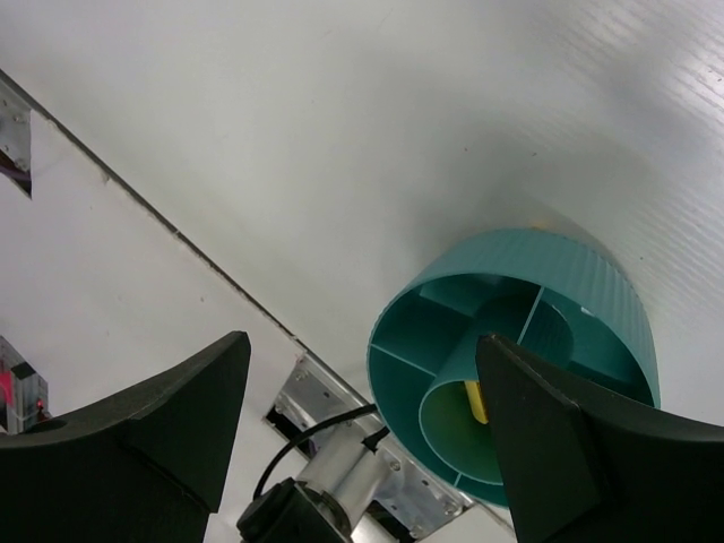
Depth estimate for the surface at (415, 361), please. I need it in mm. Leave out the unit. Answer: 248
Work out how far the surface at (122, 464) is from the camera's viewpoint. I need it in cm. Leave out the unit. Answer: 7.2
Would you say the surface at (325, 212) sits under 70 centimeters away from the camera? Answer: Yep
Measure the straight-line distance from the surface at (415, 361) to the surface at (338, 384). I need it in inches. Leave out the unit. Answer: 7.3
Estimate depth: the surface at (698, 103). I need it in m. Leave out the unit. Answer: 0.217
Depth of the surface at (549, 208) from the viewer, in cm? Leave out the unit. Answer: 26.9
